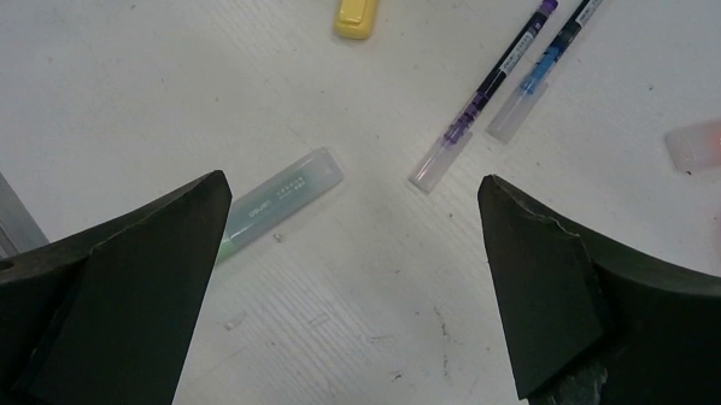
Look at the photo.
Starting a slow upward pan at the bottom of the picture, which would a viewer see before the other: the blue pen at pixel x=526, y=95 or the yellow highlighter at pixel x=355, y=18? The blue pen
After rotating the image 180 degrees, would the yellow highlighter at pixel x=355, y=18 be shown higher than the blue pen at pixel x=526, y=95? No
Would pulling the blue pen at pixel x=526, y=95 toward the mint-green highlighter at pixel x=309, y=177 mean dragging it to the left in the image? Yes
